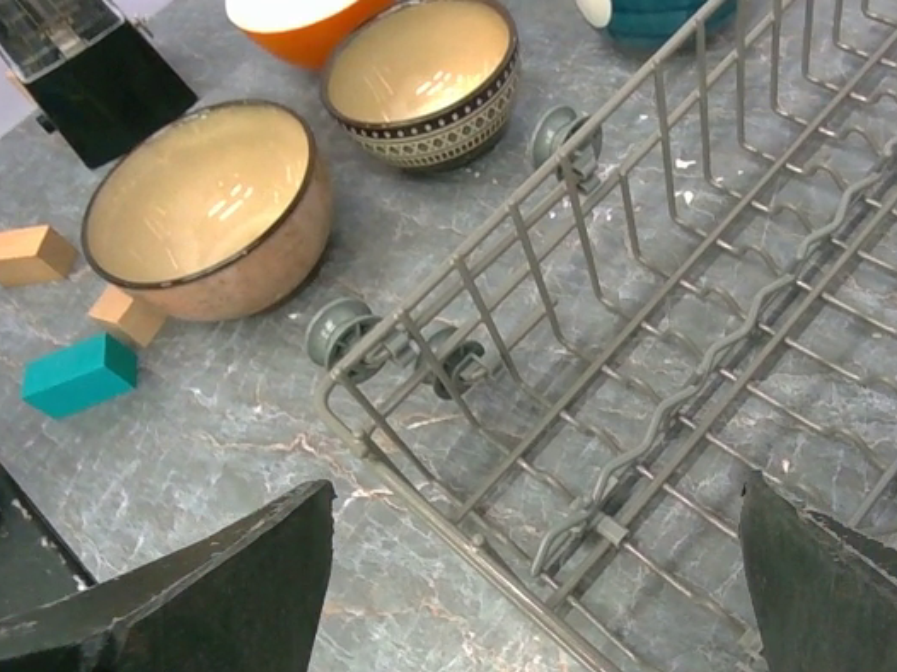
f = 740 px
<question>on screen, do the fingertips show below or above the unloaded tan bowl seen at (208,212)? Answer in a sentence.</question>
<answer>The fingertips appear below the unloaded tan bowl seen at (208,212) in the picture.</answer>
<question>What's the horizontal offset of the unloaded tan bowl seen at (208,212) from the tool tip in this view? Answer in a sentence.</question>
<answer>The TCP must translate sideways to align with the unloaded tan bowl seen at (208,212), by 0.189 m left.</answer>
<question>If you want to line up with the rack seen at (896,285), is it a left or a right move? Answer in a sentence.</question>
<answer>In this image, the rack sits on the gripper's right.</answer>
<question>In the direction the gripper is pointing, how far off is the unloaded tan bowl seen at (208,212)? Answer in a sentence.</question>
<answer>Along the gripper's pointing direction, the unloaded tan bowl seen at (208,212) lies ahead of the fingertips by 0.270 m.</answer>
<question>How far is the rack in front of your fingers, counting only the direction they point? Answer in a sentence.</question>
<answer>Looking down the gripper's axis, the fingertips are behind the rack by 0.171 m.</answer>
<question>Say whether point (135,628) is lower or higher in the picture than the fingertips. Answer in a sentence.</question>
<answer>In the picture, point (135,628) appears lower than the fingertips.</answer>
